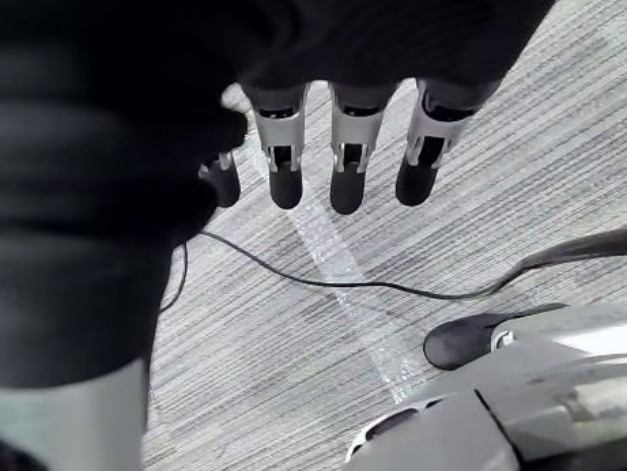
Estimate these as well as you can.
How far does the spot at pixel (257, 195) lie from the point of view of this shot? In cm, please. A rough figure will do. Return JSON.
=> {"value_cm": 68}
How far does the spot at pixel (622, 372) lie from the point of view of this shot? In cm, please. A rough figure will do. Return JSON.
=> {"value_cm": 12}
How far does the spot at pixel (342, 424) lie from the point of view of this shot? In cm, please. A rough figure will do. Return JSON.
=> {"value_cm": 58}
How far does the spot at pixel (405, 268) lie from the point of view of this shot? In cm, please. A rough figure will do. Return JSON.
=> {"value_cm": 60}
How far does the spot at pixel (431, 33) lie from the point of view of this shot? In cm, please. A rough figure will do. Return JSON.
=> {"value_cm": 8}
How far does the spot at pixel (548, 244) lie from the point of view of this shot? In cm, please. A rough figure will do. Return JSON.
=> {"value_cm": 57}
